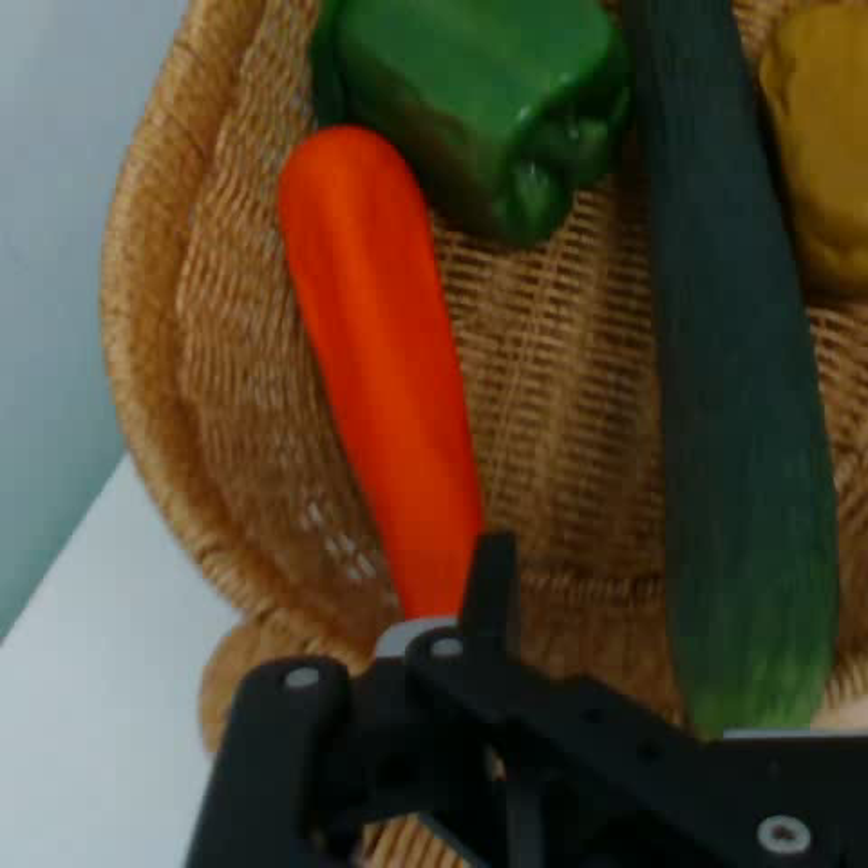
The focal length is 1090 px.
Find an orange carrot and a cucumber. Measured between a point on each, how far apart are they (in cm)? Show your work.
Orange carrot: pixel (382, 382), depth ≈ 28.6 cm
Cucumber: pixel (733, 362), depth ≈ 25.9 cm
Difference across the image ≈ 8.8 cm
Depth difference = 28.6 - 25.9 = 2.7 cm
Total distance = √(difference across the image² + depth difference²) = √(8.8² + 2.7²) = 9.2 cm
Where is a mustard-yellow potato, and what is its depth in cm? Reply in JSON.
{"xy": [867, 143], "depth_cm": 29.9}
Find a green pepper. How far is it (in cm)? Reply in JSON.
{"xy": [490, 102], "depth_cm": 30.5}
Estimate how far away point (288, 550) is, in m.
0.300
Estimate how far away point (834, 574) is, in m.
0.246
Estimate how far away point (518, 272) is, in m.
0.346
